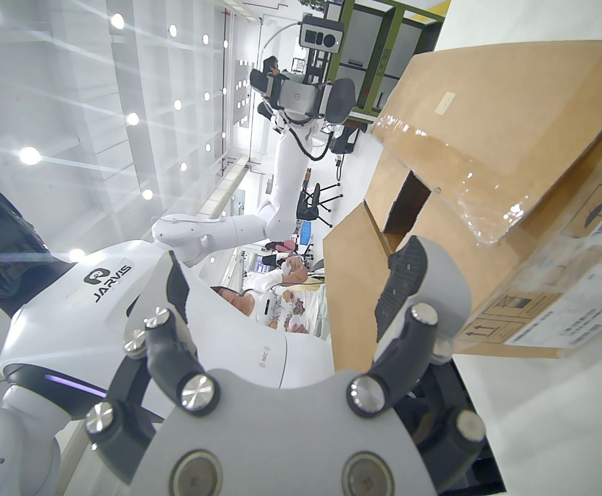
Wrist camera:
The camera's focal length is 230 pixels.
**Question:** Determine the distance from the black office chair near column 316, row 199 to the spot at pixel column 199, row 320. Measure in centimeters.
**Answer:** Just about 304.8 cm.

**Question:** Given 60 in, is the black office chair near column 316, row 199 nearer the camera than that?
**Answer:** No.

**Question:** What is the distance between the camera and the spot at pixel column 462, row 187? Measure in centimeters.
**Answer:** About 15.4 cm from the camera.

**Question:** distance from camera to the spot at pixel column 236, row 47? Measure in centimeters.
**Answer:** Depth: 565.6 cm.

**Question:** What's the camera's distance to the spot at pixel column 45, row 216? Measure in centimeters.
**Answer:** The spot at pixel column 45, row 216 sits about 331.6 cm away.

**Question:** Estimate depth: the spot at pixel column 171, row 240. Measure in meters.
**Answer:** Close to 0.538 m.

